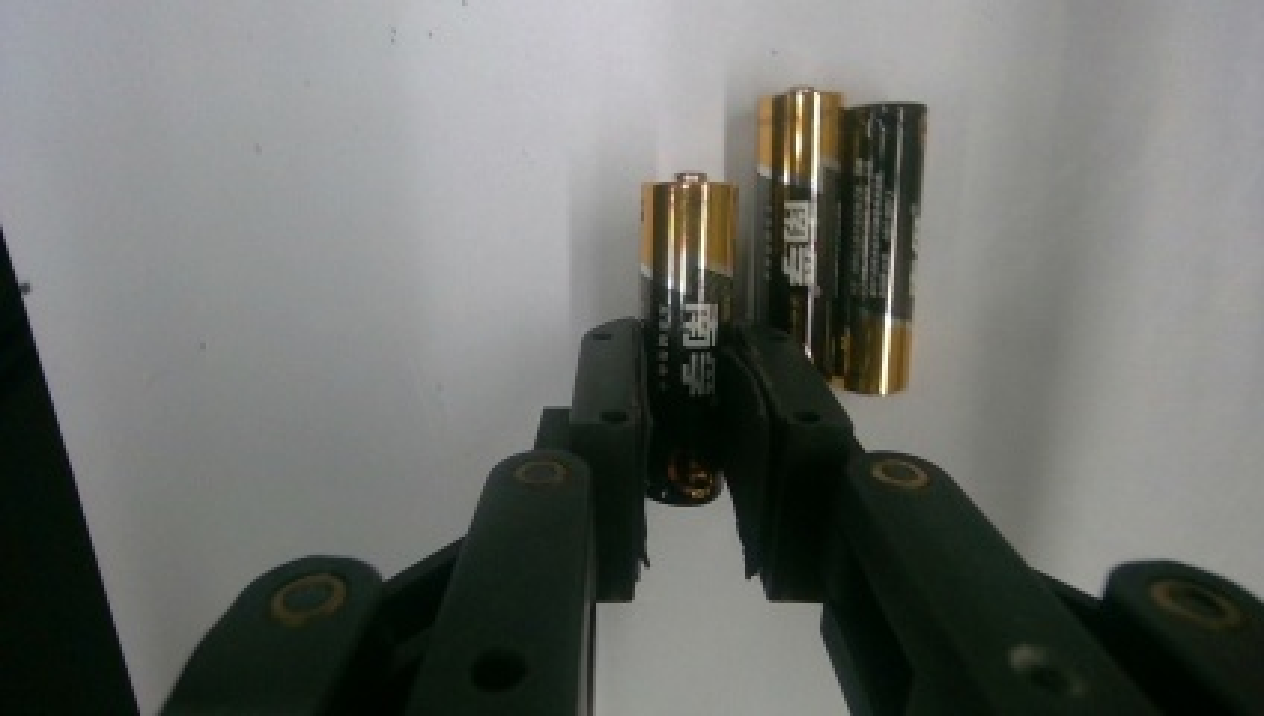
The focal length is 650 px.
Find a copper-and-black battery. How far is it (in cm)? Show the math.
Location: (687, 204)
Endpoints: (688, 174), (688, 502)
Apparent span = 502 - 174 = 328 px
Real span ≈ 4.6 cm
Distance from the camera = focal length * real span / apparent span = 650 * 4.6 / 328 = 9.1 cm
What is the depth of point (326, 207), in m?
0.114
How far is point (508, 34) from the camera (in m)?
0.110
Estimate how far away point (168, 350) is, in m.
0.119
